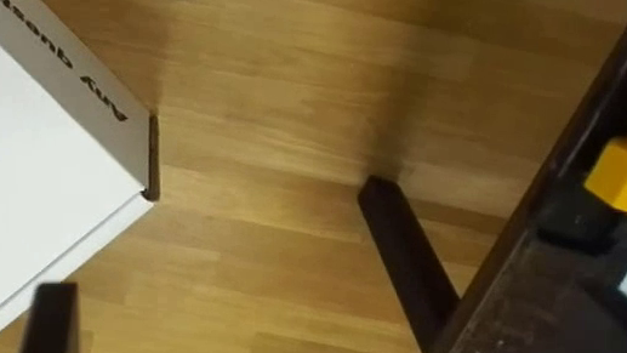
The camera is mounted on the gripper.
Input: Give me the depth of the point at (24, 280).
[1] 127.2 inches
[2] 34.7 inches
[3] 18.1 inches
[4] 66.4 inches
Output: 3
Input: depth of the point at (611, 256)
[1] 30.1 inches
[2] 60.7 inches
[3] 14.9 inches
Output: 3
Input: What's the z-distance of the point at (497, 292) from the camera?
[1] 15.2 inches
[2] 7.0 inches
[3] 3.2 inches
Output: 1
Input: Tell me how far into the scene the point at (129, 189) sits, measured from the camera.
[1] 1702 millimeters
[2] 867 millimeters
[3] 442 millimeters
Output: 3
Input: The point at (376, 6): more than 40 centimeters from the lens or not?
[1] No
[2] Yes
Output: 2
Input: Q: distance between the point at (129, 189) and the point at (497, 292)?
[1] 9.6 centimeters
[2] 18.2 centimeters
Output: 2
